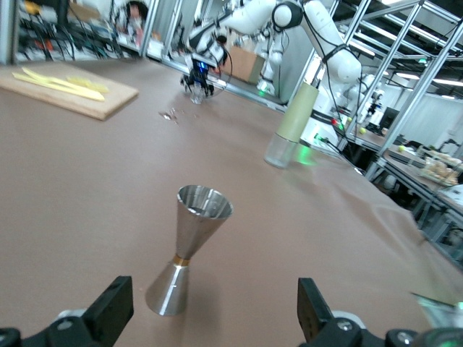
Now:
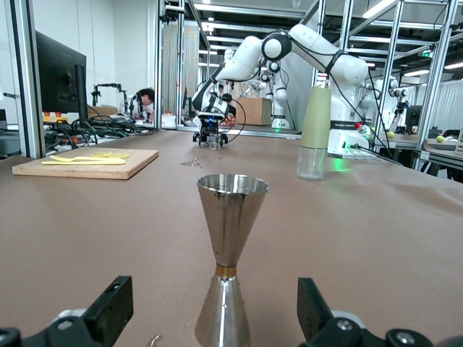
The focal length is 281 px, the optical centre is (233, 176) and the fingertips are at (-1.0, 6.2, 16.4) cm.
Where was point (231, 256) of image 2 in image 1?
[189, 253]
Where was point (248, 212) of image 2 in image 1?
[210, 229]
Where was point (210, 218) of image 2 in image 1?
[180, 225]
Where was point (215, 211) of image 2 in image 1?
[186, 222]
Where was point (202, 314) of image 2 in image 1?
[153, 285]
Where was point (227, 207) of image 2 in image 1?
[196, 224]
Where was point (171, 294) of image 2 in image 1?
[130, 258]
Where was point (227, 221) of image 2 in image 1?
[193, 232]
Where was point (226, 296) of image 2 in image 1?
[177, 279]
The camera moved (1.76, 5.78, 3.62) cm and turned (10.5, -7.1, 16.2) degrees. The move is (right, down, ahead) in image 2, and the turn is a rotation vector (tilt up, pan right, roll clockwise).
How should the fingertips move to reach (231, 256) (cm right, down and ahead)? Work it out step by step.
Match in image 1: (189, 253)
Lens distortion: small
Corrected for the turn = (189, 253) rotated by (-10.5, 7.1, -16.2) degrees = (254, 316)
Shift in y = 316 − 256 = 60 px
Pixels from centre = 316 − 176 = 140 px
Depth = (focal length × move down − pixels from centre × move ahead) / shift = (281 × 5.78 − 140 × 3.62) / 60 = (1624.18 − 506.8) / 60 = 1117.38 / 60 = 18.6 cm
Right of the camera = (x − centre x) × depth / focal length = (231 − 233) × 18.6 / 281 = -0.1 cm
Down from the camera = (y − centre y) × depth / focal length = (256 − 176) × 18.6 / 281 = 5.3 cm
Offset = (right, down, depth) − fingertips = (-0.1, 5.3, 18.6) − (-1.0, 6.2, 16.4) = (0.9, -0.9, 2.2) cm
Would closing now pinch that exact spot? no
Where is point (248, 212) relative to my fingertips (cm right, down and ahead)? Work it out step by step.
Match in image 1: (210, 229)
Lens distortion: small
Corrected for the turn = (210, 229) rotated by (-10.5, 7.1, -16.2) degrees = (268, 284)
Shift in y = 284 − 212 = 72 px
Pixels from centre = 284 − 176 = 108 px
Depth = (focal length × move down − pixels from centre × move ahead) / shift = (281 × 5.78 − 108 × 3.62) / 72 = (1624.18 − 390.96) / 72 = 1233.22 / 72 = 17.1 cm
Right of the camera = (x − centre x) × depth / focal length = (248 − 233) × 17.1 / 281 = 0.9 cm
Down from the camera = (y − centre y) × depth / focal length = (212 − 176) × 17.1 / 281 = 2.2 cm
Offset = (right, down, depth) − fingertips = (0.9, 2.2, 17.1) − (-1.0, 6.2, 16.4) = (1.9, -4.0, 0.7) cm
Would closing now pinch that exact spot? no
